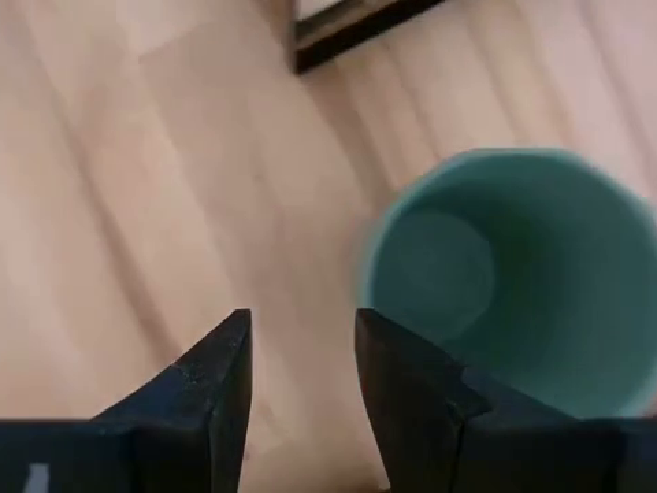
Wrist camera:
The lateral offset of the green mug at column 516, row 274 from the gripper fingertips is 10cm right.
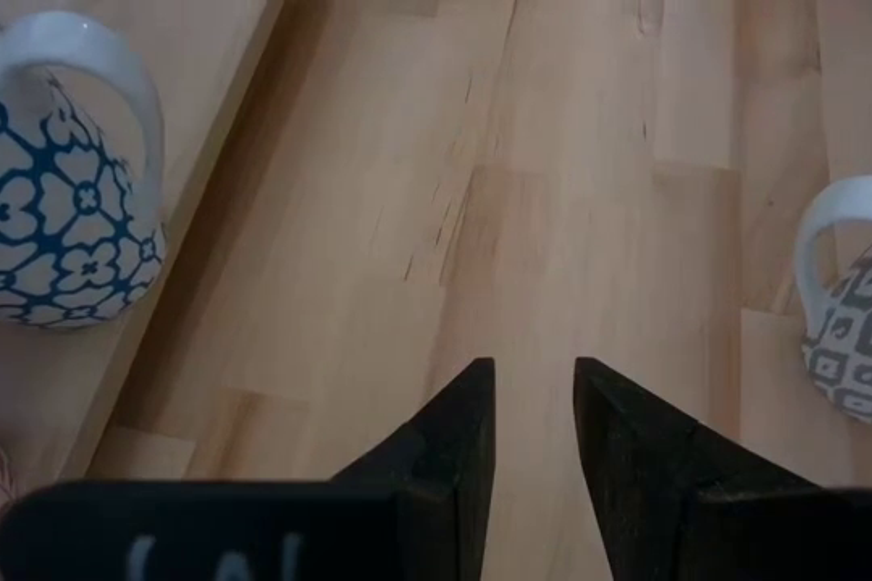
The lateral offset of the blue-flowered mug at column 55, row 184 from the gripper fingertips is 15cm left.
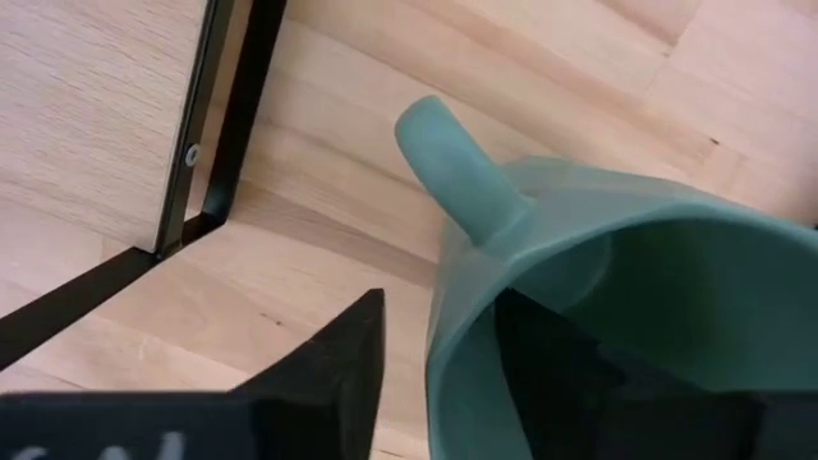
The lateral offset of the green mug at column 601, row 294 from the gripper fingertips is 7cm right.
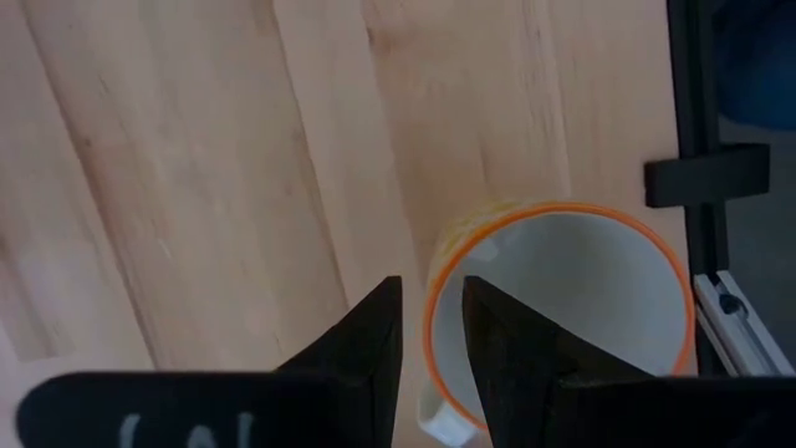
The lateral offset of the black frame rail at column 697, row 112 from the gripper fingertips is 15cm right.
